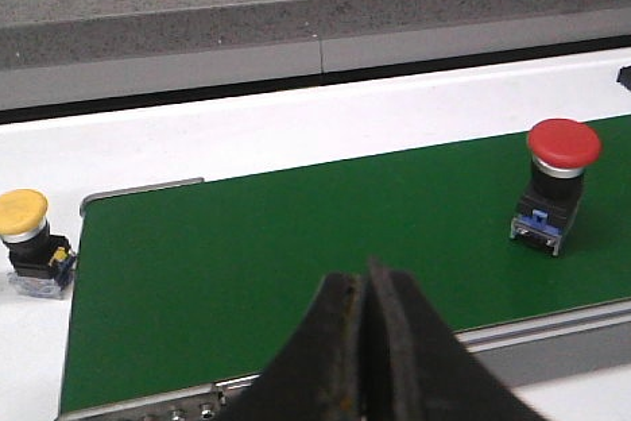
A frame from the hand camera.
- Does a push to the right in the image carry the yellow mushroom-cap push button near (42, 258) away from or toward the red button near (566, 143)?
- Toward.
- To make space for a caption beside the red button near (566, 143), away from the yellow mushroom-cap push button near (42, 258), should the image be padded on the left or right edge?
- Right.
